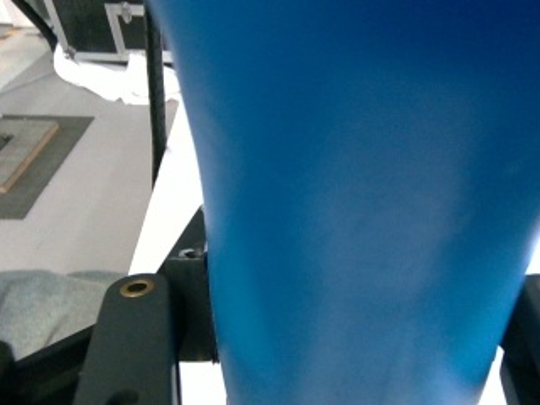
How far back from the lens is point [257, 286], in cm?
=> roughly 6.1 cm
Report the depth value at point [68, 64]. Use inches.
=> roughly 68.5 in
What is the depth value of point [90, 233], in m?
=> roughly 1.089 m
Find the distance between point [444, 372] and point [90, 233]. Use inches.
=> roughly 45.9 in
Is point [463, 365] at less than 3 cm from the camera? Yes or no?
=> no
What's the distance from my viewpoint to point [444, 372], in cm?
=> roughly 6.6 cm
